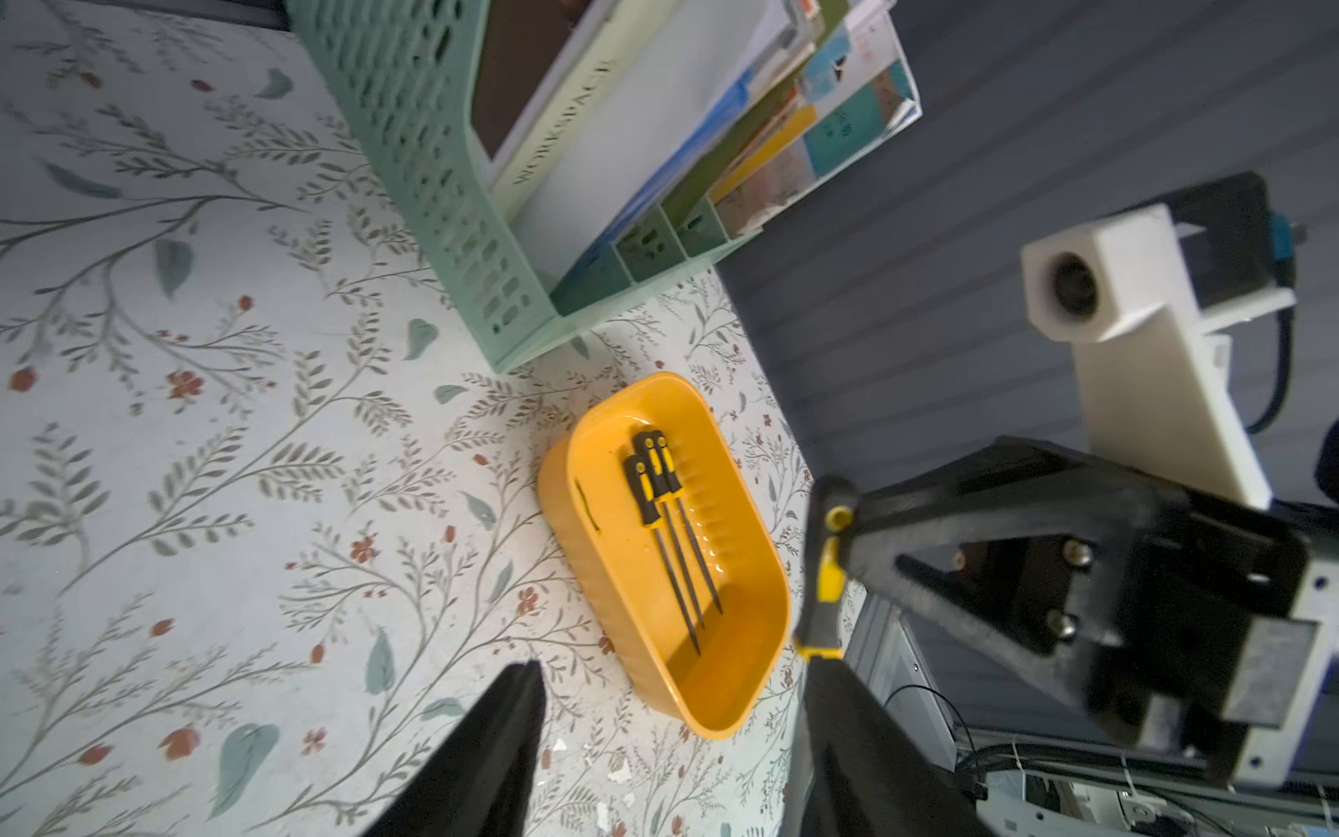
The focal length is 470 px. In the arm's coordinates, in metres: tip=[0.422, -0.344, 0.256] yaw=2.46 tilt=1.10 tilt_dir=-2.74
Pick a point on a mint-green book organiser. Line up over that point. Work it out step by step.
Mint-green book organiser: pixel (392, 50)
Going straight down, the gripper lands at: (374, 664)
Error right in the picture ≈ -0.082 m (measured in the arm's xy plane; from this camera angle, the point appears right of the landing spot)
Error up in the picture ≈ 0.299 m
Picture right, in the arm's axes = (cos(yaw), sin(yaw)) = (cos(2.46), sin(2.46)) = (-0.777, 0.630)
Picture up, in the arm's axes = (-sin(yaw), cos(yaw)) = (-0.630, -0.777)
Move = error right × picture right + error up × picture up = -0.082 × (-0.777, 0.630) + 0.299 × (-0.630, -0.777) = (-0.125, -0.284) m
Goal = tip + move = (0.422, -0.344) + (-0.125, -0.284) = (0.297, -0.628) m
Distance to move = √((-0.125)² + (-0.284)²) = 0.310 m
Lined up before the move (within 0.02 m)? 0.310 ≥ 0.02, so no
